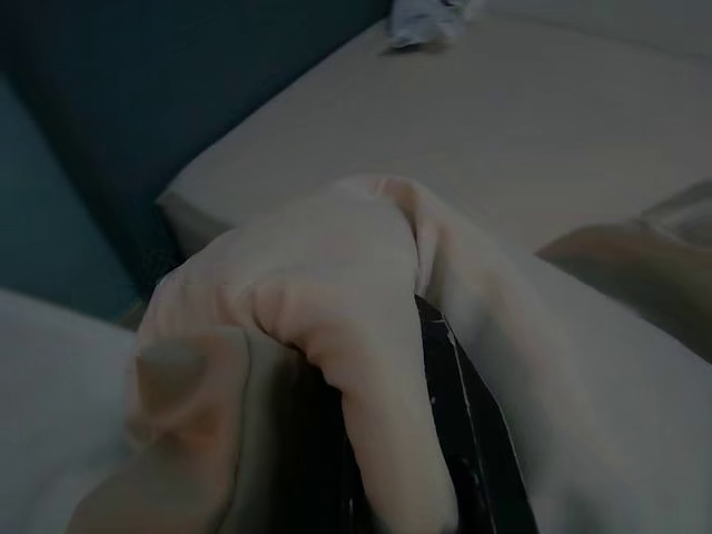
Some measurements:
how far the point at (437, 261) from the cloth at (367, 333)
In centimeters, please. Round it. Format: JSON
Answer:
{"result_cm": 5}
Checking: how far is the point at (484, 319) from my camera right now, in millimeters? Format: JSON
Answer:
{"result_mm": 95}
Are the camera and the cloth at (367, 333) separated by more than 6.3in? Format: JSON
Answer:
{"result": false}
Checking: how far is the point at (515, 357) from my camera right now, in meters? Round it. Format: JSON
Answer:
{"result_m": 0.08}
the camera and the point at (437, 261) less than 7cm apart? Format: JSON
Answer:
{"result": false}
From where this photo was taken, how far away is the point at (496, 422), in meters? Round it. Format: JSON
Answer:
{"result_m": 0.07}
